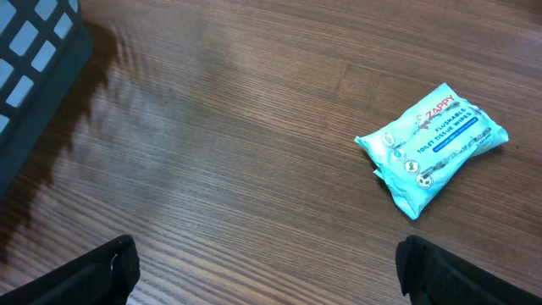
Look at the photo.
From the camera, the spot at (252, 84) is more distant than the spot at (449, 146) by 2.2 inches.
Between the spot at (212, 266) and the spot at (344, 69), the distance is 9.4 inches.
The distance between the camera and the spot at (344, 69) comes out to 11.8 inches.
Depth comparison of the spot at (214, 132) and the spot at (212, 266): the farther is the spot at (214, 132).
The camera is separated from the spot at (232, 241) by 9.6 inches.
